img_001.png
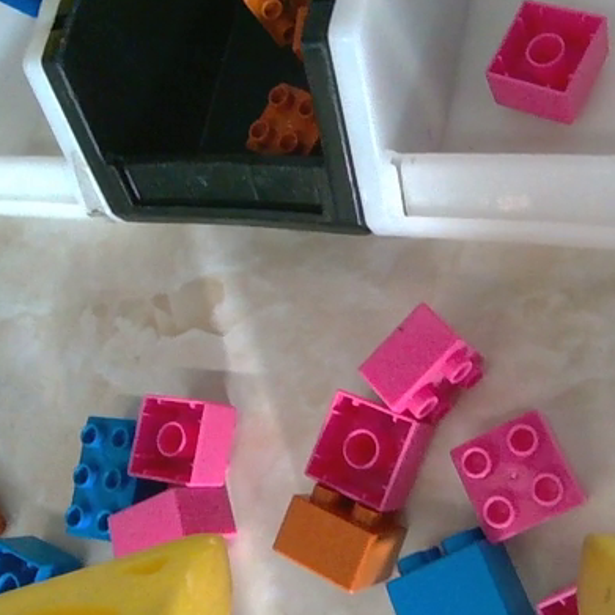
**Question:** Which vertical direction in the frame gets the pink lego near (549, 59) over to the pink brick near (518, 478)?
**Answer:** down

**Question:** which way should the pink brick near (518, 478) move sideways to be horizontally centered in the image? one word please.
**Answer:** left

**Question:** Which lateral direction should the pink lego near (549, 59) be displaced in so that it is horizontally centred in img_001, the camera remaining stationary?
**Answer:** left

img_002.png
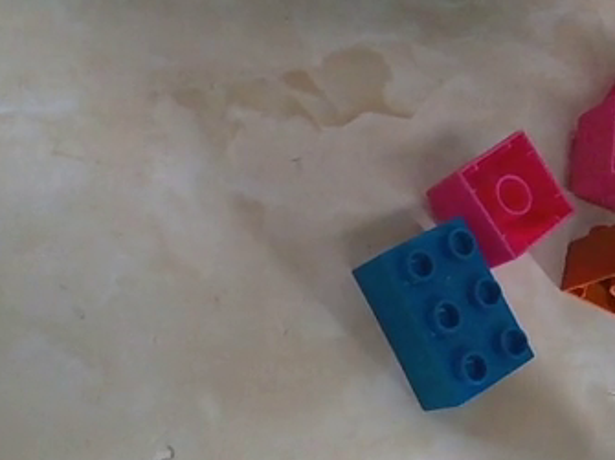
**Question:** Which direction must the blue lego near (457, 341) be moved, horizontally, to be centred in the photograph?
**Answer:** left

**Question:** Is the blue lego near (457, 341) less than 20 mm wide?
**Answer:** No

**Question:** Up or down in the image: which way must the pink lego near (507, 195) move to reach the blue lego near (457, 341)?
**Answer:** down

